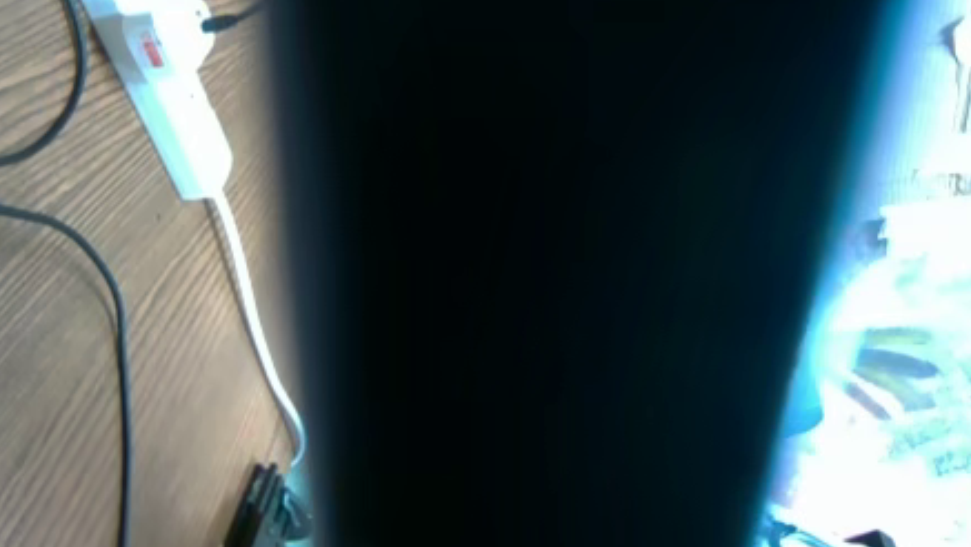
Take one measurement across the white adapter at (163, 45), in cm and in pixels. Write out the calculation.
Actual size ≈ 6.3 cm
Edges: (115, 70), (199, 28)
Size in the image = √((199 − 115)² + (70 − 28)²) = 94 px
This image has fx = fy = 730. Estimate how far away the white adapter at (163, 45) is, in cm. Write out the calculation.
Distance = focal length × actual size ÷ size in the image = 730 × 6.3 ÷ 94 = 48.9 cm
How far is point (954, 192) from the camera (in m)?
0.869
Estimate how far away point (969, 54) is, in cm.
78.7
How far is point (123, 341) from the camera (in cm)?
46.1
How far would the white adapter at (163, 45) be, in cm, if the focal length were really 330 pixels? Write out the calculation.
Distance = focal length × actual size ÷ size in the image = 330 × 6.3 ÷ 94 = 22.1 cm
